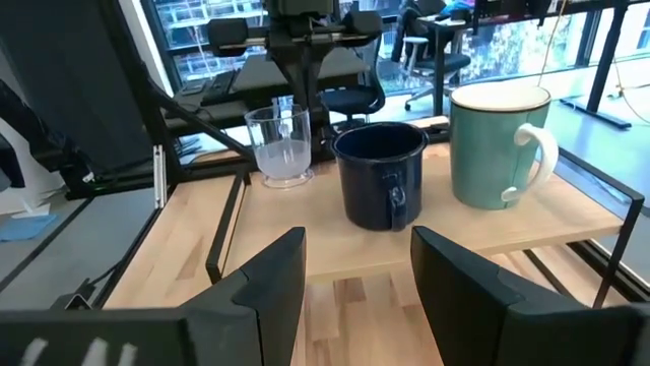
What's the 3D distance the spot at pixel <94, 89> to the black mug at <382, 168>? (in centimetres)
roughly 299.9cm

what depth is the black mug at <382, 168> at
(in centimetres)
roughly 31.1cm

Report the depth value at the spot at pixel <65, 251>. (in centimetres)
roughly 214.8cm

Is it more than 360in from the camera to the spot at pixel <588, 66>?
no

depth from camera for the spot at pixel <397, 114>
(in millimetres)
roughly 3484mm

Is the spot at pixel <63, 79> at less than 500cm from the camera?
yes

